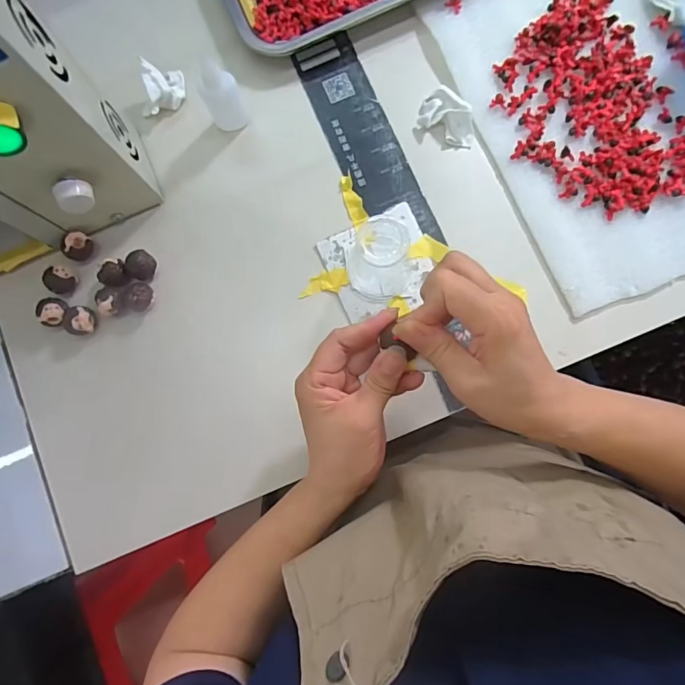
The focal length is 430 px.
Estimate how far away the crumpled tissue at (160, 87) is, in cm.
40.1
